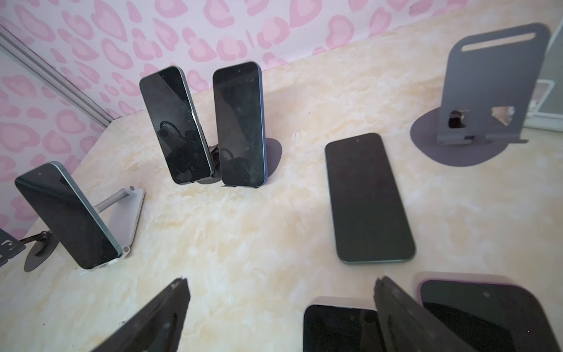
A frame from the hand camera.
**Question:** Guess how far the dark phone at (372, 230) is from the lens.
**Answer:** 19.7 centimeters

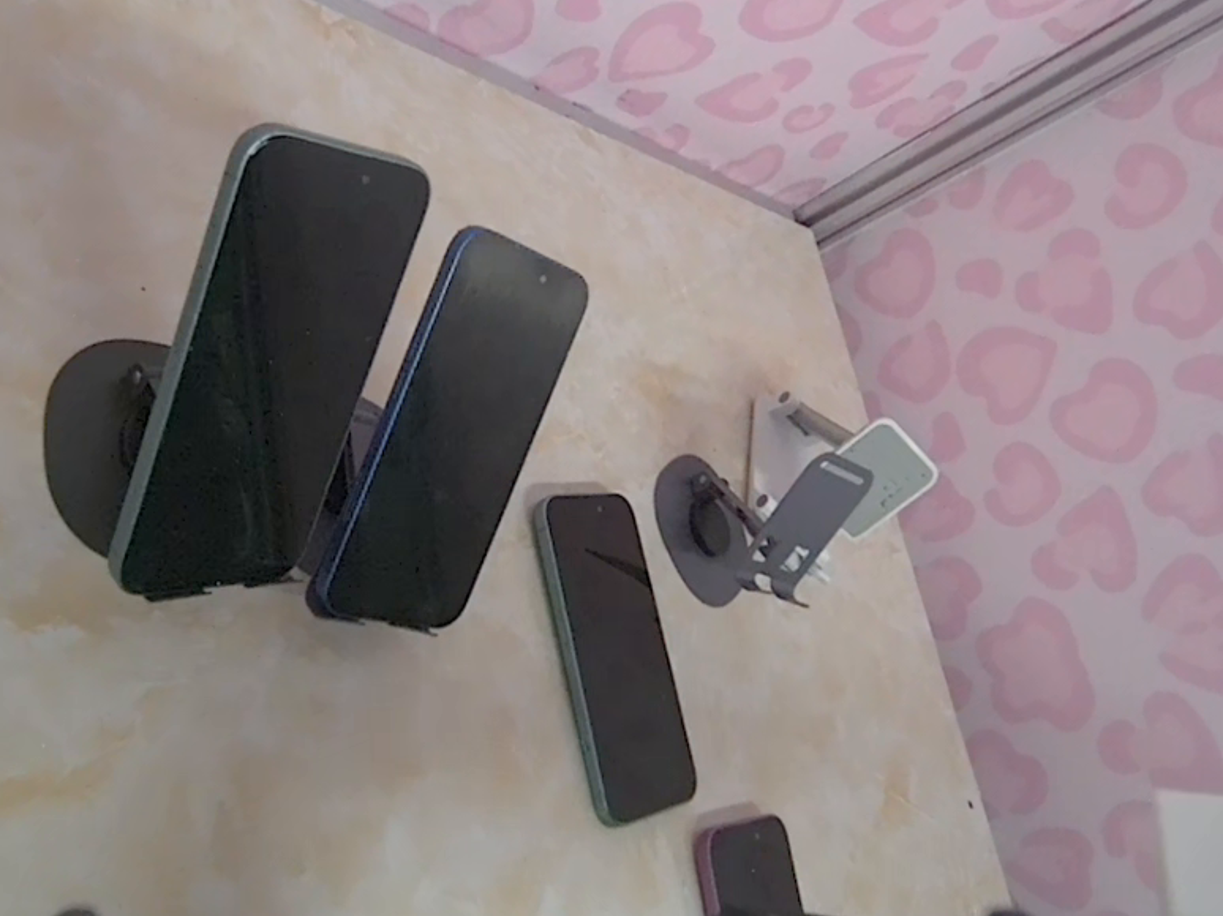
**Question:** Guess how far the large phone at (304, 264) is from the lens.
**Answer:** 31.9 centimeters

